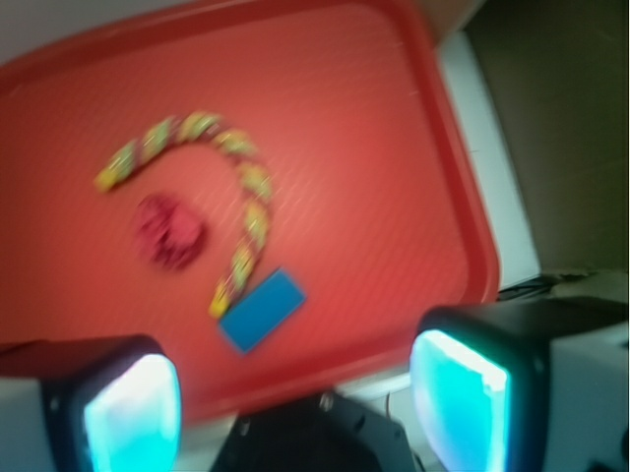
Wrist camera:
Estimate how far point column 312, row 384 lies from point column 227, row 290 in the physical scene. Answer in a sentence.
It's about 90mm.
Which one's further back, point column 250, row 41 or point column 605, row 154? Tell me briefly.
Point column 250, row 41, by depth.
Compute the norm of the vector from point column 364, row 450 to point column 605, row 154. Tell me briefly.
Straight line: 240mm.
Depth of point column 122, row 174 from the viewer? Tell me briefly.
233mm or so.
Please tell me the depth of point column 312, row 384 as seen from the camera. Tell me briefly.
About 227mm from the camera.
So is point column 476, row 209 further from the camera than 100mm, would you say? Return a boolean.
True
